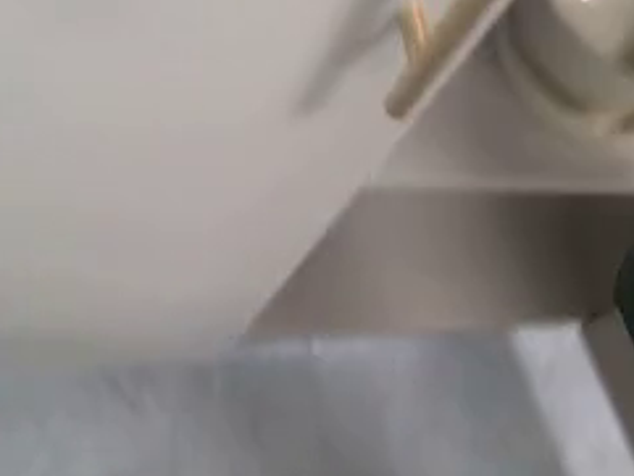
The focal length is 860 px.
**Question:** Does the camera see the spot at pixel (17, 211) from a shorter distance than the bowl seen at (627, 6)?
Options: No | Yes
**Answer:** Yes

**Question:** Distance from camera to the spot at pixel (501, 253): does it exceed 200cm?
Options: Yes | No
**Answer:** No

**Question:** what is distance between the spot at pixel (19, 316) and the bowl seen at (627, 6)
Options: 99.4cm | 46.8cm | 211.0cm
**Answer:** 46.8cm

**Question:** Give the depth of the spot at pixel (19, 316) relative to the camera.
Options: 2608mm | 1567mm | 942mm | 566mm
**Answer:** 566mm

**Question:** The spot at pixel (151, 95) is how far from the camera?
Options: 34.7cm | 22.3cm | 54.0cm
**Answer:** 34.7cm

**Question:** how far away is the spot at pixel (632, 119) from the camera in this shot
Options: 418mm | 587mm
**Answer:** 587mm

